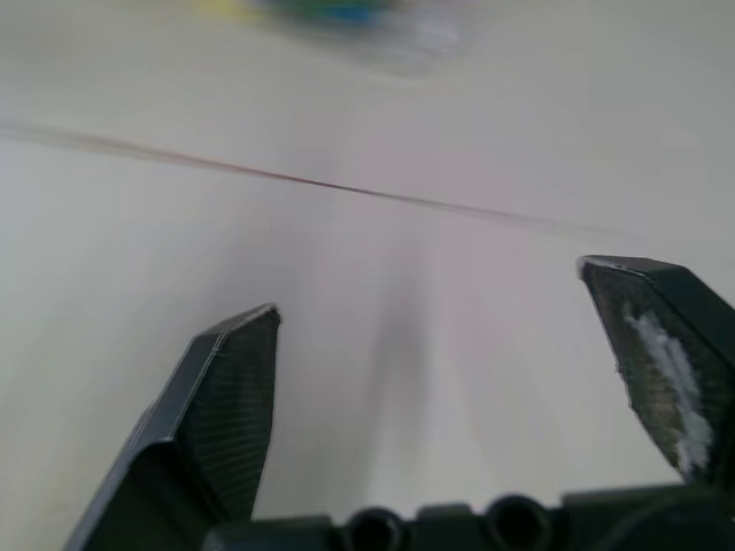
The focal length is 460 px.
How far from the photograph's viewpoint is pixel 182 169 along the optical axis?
0.210 m

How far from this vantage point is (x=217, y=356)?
0.072 m

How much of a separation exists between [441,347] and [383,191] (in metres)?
0.088

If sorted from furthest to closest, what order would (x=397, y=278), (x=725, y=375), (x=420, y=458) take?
(x=397, y=278)
(x=420, y=458)
(x=725, y=375)

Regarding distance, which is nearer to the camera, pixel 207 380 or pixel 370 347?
pixel 207 380

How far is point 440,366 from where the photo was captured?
0.184 meters

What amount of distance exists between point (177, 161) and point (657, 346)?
0.204 m

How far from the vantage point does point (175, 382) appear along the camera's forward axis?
2.62 inches

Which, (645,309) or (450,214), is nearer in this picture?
(645,309)

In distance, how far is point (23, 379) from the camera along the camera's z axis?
14.7 cm

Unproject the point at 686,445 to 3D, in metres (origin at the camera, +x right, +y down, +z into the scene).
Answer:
(0.048, 0.025, 0.066)

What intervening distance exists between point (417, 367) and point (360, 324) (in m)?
0.029

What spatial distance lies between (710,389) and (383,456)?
116mm

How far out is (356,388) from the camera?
0.169m

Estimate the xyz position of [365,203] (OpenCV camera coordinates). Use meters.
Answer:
(0.002, -0.036, 0.225)

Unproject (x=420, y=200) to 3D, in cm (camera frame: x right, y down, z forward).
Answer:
(3.1, -3.9, 23.5)

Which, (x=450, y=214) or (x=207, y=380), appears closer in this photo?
(x=207, y=380)

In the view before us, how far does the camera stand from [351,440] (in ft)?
0.516

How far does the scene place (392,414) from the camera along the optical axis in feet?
0.551

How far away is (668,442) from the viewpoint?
0.071m

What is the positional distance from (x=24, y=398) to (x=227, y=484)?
0.115 metres

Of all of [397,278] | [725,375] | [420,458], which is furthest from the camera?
[397,278]
